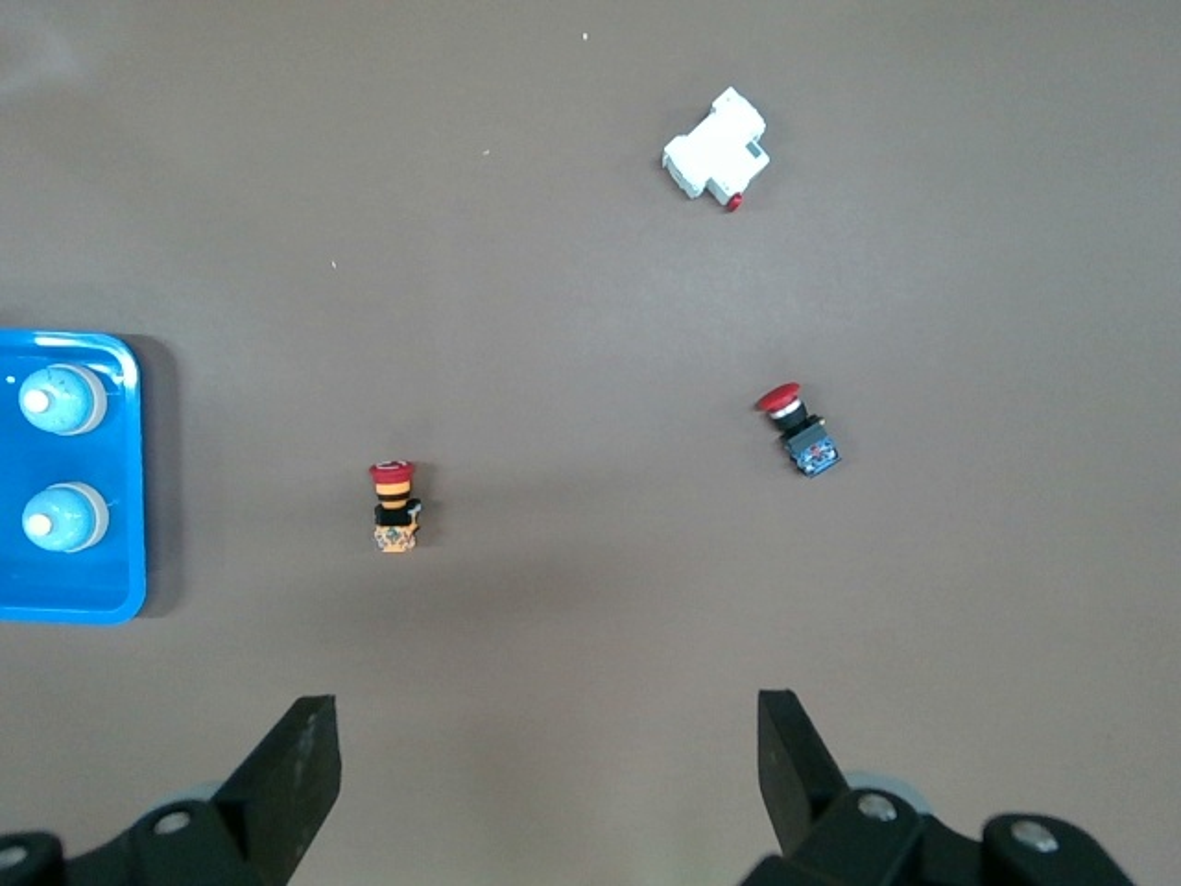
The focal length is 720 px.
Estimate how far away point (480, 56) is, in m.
0.611
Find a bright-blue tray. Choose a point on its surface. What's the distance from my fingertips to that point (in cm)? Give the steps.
Where the fingertips would meet: pixel (547, 706), depth: about 16.4 cm
Bright-blue tray: pixel (96, 586), depth: about 67.1 cm
Forward = object depth - fingertip depth = 67.1 - 16.4 = 50.7 cm
Right of the fingertips: about -46.2 cm
Down from the fingertips: about 7.3 cm
Total distance = sqrt(forward^2 + right^2 + down^2) = sqrt(50.7^2 + (-46.2)^2 + 7.3^2) = 69.0 cm
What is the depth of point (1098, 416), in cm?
62.7
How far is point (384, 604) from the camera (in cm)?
66.8
